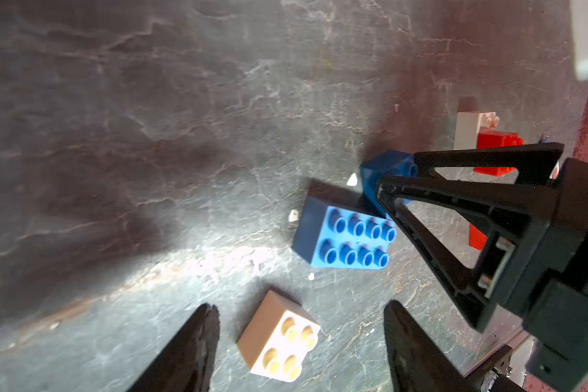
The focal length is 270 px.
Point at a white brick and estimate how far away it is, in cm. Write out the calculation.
Location: (280, 336)
Opposite edges: (249, 322), (305, 357)
Size in the image = sqrt((305 - 249)**2 + (357 - 322)**2) = 66 px
Physical size ~ 3.6 cm
Depth = focal length * physical size / size in the image = 270 * 3.6 / 66 = 14.7 cm
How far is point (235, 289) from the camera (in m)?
0.141
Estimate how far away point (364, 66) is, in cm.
16.6
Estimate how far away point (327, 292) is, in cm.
18.2
